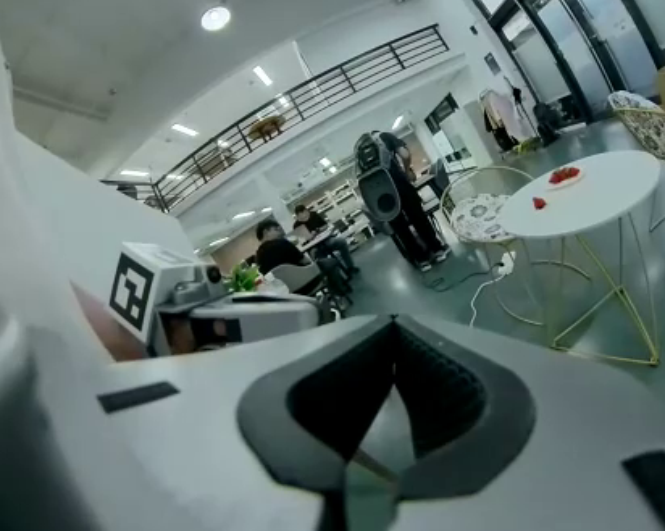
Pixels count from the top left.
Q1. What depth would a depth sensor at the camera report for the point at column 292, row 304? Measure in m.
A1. That's 0.22m.

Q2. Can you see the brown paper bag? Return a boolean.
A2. false

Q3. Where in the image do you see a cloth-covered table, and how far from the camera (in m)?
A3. I don't see any cloth-covered table in this image.

